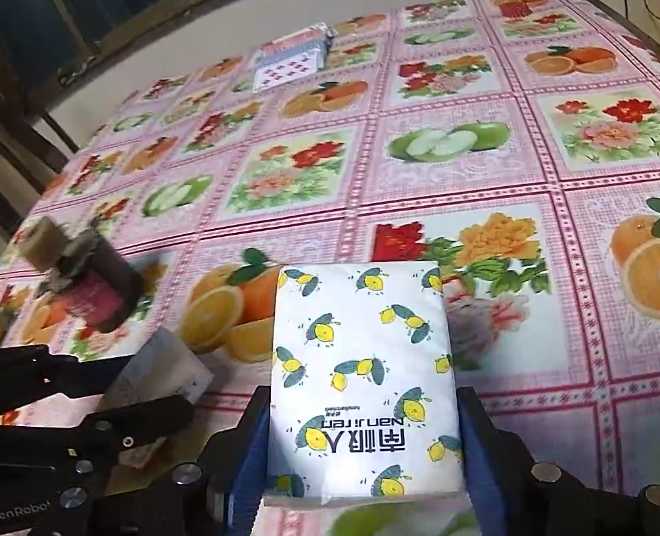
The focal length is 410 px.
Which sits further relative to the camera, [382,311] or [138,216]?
[138,216]

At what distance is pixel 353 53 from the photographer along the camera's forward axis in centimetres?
45.5

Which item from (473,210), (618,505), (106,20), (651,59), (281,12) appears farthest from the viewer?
(106,20)

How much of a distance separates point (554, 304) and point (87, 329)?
316 millimetres

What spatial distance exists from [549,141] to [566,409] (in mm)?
177

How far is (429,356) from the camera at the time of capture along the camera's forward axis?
0.361ft

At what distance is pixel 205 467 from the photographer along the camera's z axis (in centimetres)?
7.8

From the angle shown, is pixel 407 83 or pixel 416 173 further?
pixel 407 83

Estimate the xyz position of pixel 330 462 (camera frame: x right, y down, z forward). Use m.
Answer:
(0.000, 0.050, 0.097)

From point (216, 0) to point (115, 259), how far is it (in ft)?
4.260

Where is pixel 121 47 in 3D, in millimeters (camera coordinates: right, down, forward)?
(-851, -890, 1299)

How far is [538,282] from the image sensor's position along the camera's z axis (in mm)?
168

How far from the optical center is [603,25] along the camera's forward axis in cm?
31.2

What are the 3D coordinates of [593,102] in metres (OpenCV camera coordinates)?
(0.191, -0.127, 0.236)

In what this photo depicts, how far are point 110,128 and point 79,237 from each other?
464mm

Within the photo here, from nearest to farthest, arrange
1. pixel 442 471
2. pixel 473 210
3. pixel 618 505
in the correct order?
pixel 618 505 < pixel 442 471 < pixel 473 210

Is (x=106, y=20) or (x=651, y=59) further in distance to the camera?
(x=106, y=20)

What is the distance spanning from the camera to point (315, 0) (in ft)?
3.645

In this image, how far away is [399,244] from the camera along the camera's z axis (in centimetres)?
21.8

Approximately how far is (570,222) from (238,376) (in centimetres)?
18.7

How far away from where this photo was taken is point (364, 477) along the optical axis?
94 millimetres

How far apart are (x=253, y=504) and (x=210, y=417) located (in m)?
0.113

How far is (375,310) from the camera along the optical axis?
0.119 m
